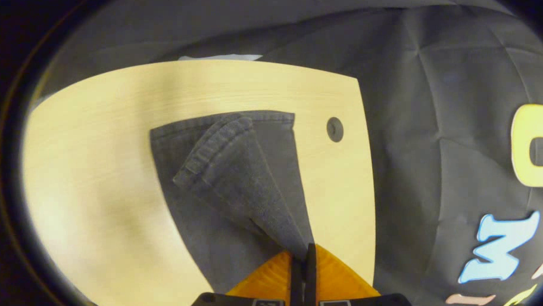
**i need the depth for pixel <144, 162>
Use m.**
0.218 m

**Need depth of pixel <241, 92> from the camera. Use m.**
0.305 m

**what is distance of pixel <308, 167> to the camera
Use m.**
0.373 m

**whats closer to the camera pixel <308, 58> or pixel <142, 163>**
Pixel <142, 163>

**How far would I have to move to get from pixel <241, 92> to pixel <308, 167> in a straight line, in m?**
0.206 m

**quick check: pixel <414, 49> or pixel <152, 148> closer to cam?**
Pixel <152, 148>

